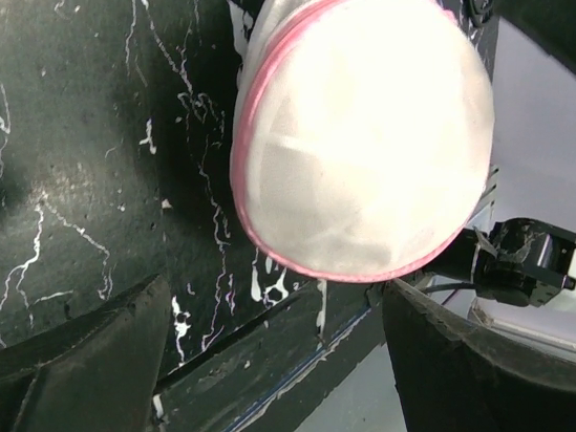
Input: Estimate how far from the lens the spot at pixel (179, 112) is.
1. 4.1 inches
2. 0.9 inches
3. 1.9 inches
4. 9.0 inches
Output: 4
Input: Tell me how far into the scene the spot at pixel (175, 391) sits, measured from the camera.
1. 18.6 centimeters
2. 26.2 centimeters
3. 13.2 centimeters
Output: 2
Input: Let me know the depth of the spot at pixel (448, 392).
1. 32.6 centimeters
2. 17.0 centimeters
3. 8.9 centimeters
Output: 3
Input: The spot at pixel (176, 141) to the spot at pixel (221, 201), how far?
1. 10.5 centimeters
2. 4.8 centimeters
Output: 2
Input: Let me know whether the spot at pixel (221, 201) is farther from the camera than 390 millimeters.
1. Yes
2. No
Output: 2
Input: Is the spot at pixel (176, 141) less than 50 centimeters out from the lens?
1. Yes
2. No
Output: 1
